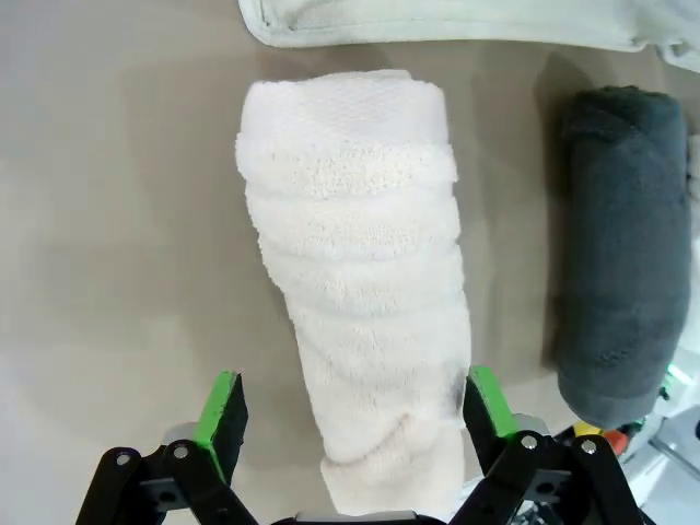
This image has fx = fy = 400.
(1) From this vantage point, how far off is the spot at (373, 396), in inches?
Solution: Depth: 5.3 in.
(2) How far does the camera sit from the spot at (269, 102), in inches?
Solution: Depth: 4.1 in.
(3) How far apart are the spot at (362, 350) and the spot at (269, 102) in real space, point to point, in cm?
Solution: Roughly 8.3 cm in a straight line.
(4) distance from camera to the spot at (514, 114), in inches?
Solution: Depth: 7.7 in.
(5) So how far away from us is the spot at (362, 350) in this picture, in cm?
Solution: Around 12.8 cm.
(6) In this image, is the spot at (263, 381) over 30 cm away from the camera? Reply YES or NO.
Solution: NO.
